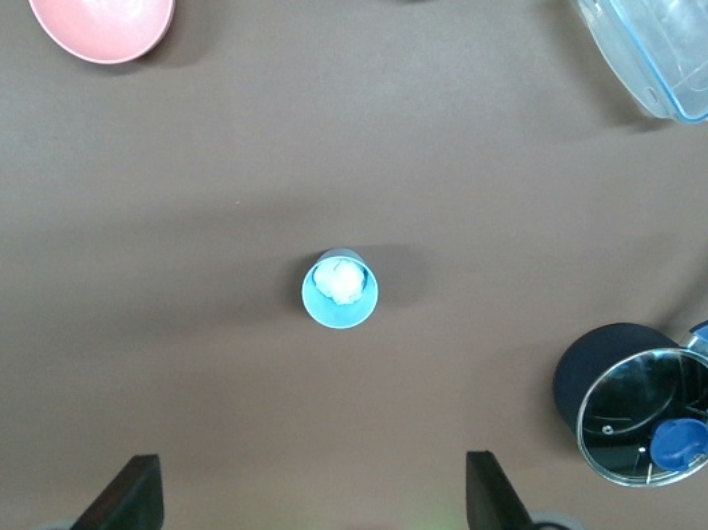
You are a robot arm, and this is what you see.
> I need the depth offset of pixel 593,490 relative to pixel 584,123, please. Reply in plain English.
In this image, pixel 593,490 is behind pixel 584,123 by roughly 0.126 m.
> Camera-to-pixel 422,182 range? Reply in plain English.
Measured from the camera, pixel 422,182 is 0.579 m away.
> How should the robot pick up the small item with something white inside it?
Grip its sides gently, keeping it upright.
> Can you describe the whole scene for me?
The camera looks down on a plain grey-brown surface with a few kitchen items spread out on it. A small blue cup holding something white sits near the middle, with a pink bowl at the upper left, a clear container at the upper right and a dark pot with a glass lid at the lower right. Two dark gripper fingers show at the bottom edge.
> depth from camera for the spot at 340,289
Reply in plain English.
The photo places the spot at 340,289 at a depth of 0.570 m.
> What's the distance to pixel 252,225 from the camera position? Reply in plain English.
Pixel 252,225 sits 0.591 m from the camera.
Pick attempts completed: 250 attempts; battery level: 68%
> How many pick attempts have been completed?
250 pick attempts have been completed.
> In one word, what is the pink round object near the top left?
Bowl
